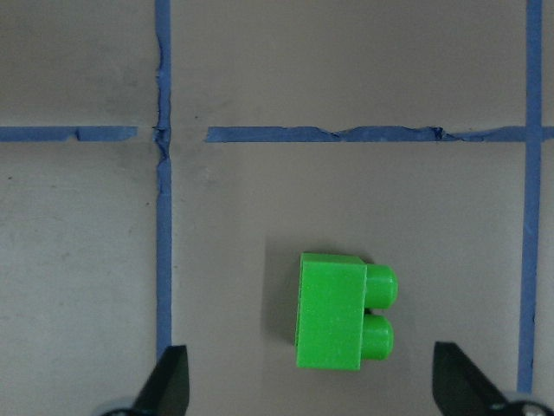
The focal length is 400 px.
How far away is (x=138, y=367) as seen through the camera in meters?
0.270

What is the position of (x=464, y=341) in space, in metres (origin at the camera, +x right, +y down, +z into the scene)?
(0.120, 0.090, 0.263)

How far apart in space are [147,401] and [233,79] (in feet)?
0.657

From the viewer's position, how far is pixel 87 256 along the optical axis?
267 mm

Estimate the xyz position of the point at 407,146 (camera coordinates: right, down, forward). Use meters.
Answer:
(0.080, -0.038, 0.257)

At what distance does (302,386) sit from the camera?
0.267 metres

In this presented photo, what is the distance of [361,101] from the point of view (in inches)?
10.09

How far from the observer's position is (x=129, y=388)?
0.889 feet

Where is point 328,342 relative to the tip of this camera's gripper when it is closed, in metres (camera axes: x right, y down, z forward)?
(0.016, 0.019, 0.071)

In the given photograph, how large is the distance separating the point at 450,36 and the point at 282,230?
163mm

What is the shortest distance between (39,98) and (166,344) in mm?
183

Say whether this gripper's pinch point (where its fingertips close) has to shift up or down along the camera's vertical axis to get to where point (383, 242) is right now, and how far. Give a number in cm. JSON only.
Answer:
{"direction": "up", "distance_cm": 3.6}

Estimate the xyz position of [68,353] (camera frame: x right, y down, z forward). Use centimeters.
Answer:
(-14.5, 10.0, 27.1)

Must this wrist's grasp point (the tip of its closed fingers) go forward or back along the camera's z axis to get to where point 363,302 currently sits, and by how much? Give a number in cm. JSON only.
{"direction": "forward", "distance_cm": 7.0}

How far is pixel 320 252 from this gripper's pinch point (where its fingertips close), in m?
0.108

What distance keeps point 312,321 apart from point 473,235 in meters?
0.120

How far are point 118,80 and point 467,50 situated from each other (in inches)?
8.83

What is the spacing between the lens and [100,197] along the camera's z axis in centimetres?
26.4

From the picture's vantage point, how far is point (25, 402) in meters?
0.274

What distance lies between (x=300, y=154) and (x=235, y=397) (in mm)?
168

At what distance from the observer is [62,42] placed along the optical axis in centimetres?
26.0

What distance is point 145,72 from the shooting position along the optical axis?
25.9 centimetres
